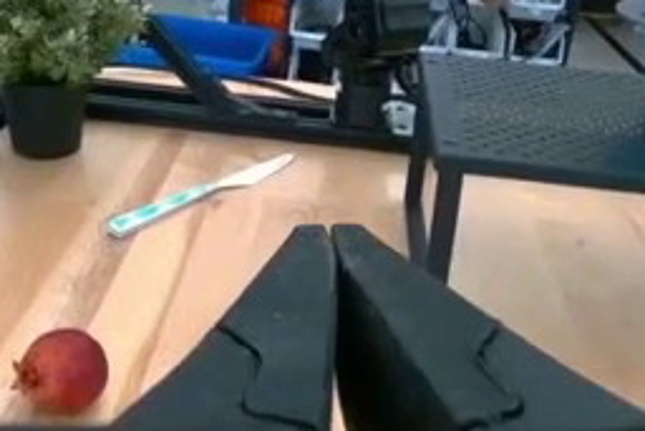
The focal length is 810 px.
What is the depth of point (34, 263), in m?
0.599
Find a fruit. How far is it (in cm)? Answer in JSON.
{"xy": [59, 379], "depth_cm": 44.1}
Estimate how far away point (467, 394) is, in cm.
6.1
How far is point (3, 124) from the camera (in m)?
0.821
